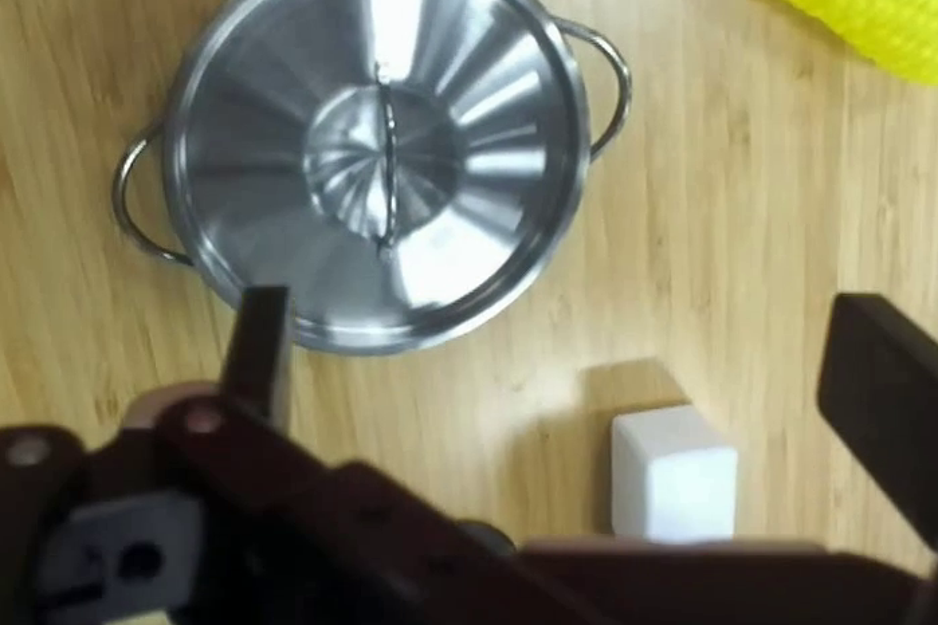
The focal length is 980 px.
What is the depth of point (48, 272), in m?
0.331
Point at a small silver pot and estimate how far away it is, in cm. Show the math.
Position in the image: (372, 132)
Opposite edges: (203, 35), (551, 256)
Size in pixels = sqrt((551 - 203)**2 + (256 - 35)**2) = 412 px
Physical size ~ 11.8 cm
Depth = focal length * physical size / size in pixels = 980 * 11.8 / 412 = 28.1 cm
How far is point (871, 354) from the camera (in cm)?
14.6
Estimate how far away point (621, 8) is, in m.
0.331
